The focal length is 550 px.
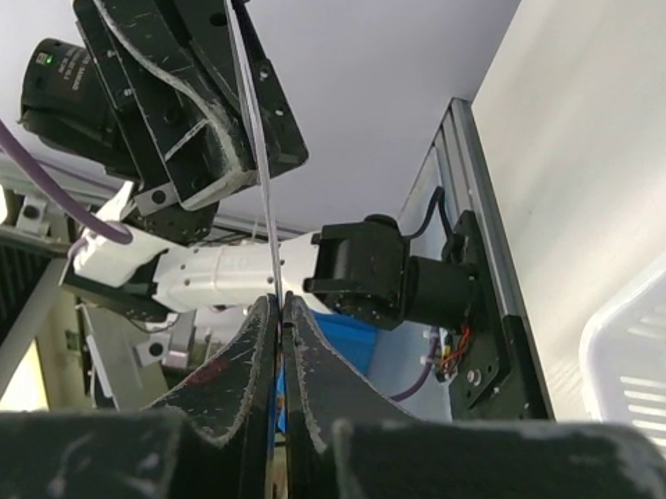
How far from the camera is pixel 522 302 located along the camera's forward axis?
45.3 cm

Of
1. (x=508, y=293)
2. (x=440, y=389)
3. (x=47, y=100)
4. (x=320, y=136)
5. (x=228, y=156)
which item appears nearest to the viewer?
(x=228, y=156)

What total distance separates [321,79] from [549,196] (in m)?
0.38

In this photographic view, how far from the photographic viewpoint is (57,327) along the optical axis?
356.3cm

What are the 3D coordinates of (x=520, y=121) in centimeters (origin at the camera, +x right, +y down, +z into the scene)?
(17.3, -11.9, 51.2)

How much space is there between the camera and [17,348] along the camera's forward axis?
340.3cm

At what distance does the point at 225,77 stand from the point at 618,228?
0.890 feet

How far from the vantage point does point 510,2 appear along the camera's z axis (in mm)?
637

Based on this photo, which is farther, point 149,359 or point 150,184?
point 149,359

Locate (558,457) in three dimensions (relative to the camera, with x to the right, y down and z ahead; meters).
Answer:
(0.013, 0.012, 0.034)

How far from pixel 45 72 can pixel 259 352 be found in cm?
25.8

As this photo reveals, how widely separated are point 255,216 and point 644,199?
0.62 m

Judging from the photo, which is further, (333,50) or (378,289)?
(333,50)

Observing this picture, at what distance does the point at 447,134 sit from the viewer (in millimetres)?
712

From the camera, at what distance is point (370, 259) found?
47.9 cm

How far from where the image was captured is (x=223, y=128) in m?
0.16

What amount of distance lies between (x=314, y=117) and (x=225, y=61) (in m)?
0.59

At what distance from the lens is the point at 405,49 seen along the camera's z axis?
2.245 ft

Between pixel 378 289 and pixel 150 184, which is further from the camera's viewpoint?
pixel 378 289

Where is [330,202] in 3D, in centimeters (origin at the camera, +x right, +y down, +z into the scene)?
(-0.6, -7.6, 87.5)

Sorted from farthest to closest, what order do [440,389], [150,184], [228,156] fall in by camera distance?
[440,389], [150,184], [228,156]

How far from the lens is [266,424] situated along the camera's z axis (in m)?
0.07

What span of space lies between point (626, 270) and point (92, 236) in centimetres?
42.7
